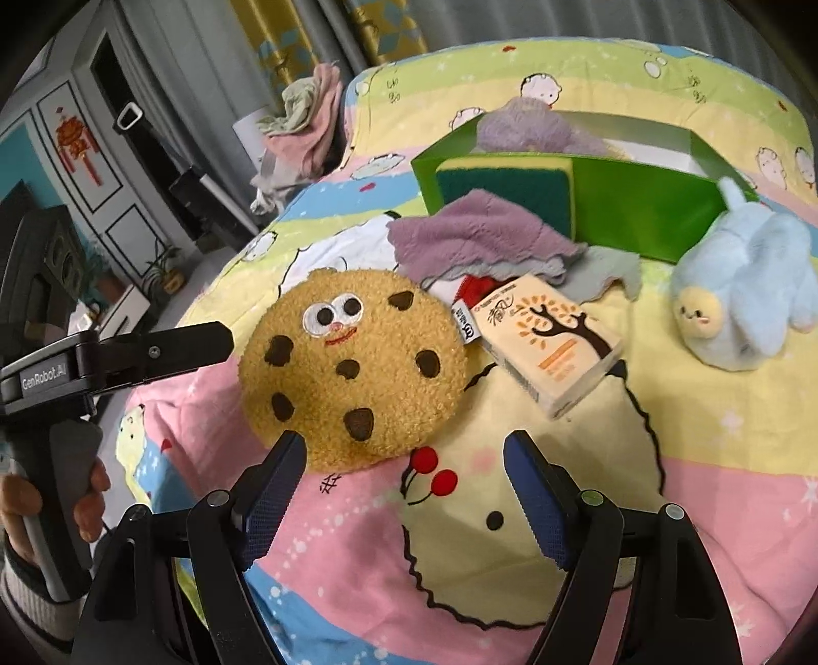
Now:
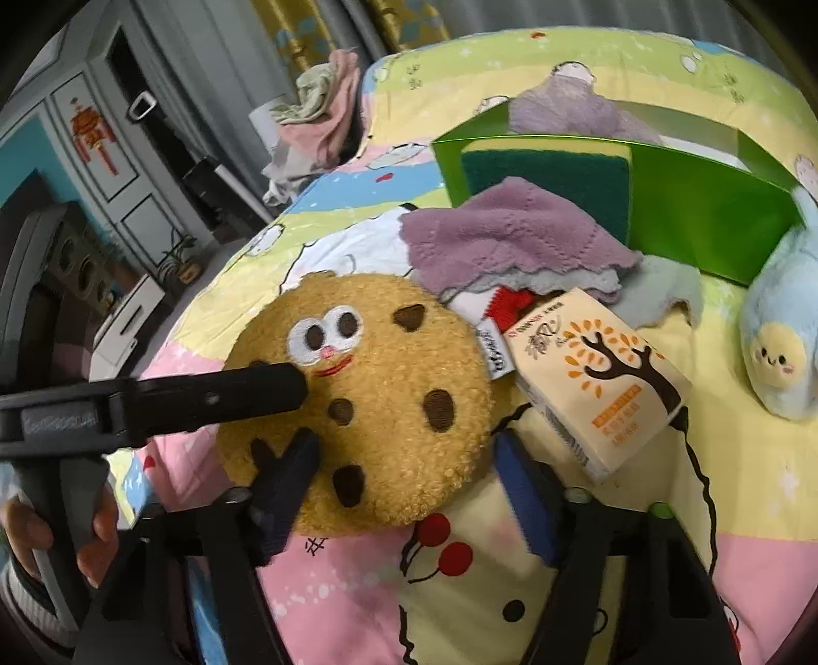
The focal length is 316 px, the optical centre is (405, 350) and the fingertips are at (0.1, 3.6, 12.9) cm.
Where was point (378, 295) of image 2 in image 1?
[375, 285]
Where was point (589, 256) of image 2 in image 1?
[537, 248]
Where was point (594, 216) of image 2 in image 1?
[542, 217]
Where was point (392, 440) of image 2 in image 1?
[394, 385]
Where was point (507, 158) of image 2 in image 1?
[471, 174]
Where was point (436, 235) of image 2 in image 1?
[416, 237]
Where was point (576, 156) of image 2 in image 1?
[524, 171]
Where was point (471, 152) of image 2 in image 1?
[443, 170]
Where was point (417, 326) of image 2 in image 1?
[407, 306]
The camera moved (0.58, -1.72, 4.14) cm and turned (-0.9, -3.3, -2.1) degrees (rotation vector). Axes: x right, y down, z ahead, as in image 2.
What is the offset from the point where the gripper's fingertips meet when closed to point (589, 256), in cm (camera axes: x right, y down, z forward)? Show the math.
Match in image 1: (537, 248)
Lens distortion: too large to triangulate
Depth by eye ≈ 12.5 cm
Right of the camera ≈ 8.6 cm
Down from the camera ≈ -4.4 cm
Offset = (right, down, depth) − fingertips = (8.6, -4.4, 12.5) − (0.1, 3.6, 12.9) = (8.5, -8.0, -0.4) cm
Between the fingers? no
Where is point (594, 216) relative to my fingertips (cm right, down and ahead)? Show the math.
Match in image 1: (542, 217)
Lens distortion: too large to triangulate
Depth by eye ≈ 12.7 cm
Right of the camera ≈ 9.4 cm
Down from the camera ≈ -6.7 cm
Offset = (right, down, depth) − fingertips = (9.4, -6.7, 12.7) − (0.1, 3.6, 12.9) = (9.3, -10.3, -0.2) cm
Between the fingers? no
